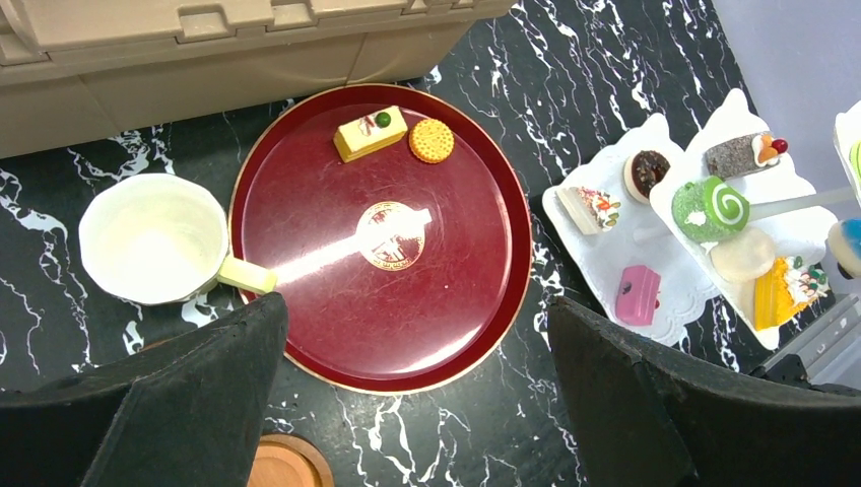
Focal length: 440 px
[request] If each object's y is its pixel distance from the top edge of the image, which is farther from zero, the yellow mug located at (153, 237) or the yellow cake located at (375, 131)? Return JSON.
[reply] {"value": "the yellow mug"}
[request] If every pixel's y is replaced by the image height minus y, which side of the yellow mug located at (153, 237) does the yellow cake located at (375, 131) land on, left or right? Return JSON.
[reply] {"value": "right"}
[request] If a spotlight sweeping sideways lit the orange biscuit located at (432, 137) first and then the yellow mug located at (153, 237), which way was it moving, left or right? Return JSON.
[reply] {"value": "left"}
[request] In the OpenGL convention, where the camera looks down the negative z axis, which object has a z value nearer to zero, the yellow cake located at (375, 131) or the yellow mug located at (153, 237)? Return JSON.
[reply] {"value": "the yellow mug"}
